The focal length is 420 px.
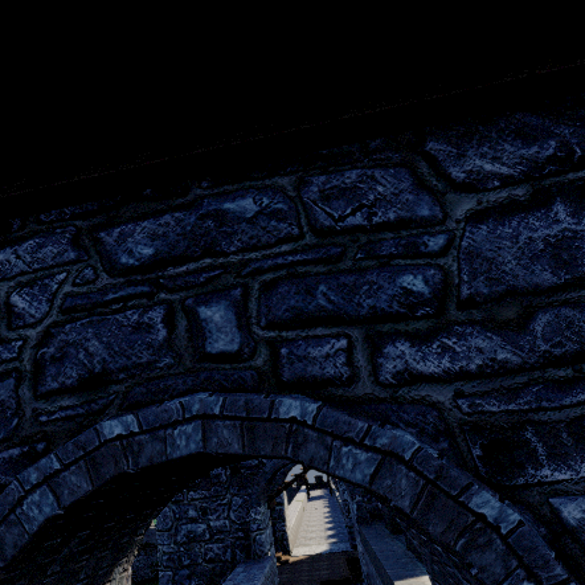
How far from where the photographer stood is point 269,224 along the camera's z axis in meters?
2.60

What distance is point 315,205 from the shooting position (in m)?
2.63

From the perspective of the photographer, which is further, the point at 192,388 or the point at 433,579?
the point at 433,579

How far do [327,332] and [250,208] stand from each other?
3.02 ft

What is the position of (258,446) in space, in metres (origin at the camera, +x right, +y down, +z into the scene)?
(-0.17, 0.76, 2.02)

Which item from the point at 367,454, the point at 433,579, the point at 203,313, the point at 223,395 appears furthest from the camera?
the point at 433,579

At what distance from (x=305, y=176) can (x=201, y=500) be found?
12818mm

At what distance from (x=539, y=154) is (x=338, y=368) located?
66.0 inches

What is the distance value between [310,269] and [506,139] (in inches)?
53.6

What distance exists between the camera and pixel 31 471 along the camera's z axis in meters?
2.02

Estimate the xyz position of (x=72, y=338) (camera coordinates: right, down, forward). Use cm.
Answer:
(-133, 27, 240)

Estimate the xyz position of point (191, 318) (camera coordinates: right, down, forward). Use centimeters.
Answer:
(-59, 15, 240)

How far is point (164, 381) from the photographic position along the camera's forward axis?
227 centimetres

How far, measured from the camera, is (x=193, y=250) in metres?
2.57

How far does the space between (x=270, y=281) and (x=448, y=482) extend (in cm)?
134

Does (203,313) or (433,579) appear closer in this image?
(203,313)

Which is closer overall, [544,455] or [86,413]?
[544,455]

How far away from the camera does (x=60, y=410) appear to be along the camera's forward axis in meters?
2.23

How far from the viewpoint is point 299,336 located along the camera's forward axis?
233cm

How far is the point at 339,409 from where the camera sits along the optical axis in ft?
6.96

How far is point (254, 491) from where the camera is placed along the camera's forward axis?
41.8 feet

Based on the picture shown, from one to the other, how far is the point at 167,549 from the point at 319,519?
21.3m

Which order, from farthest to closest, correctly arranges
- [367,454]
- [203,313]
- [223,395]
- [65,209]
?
[65,209]
[203,313]
[223,395]
[367,454]
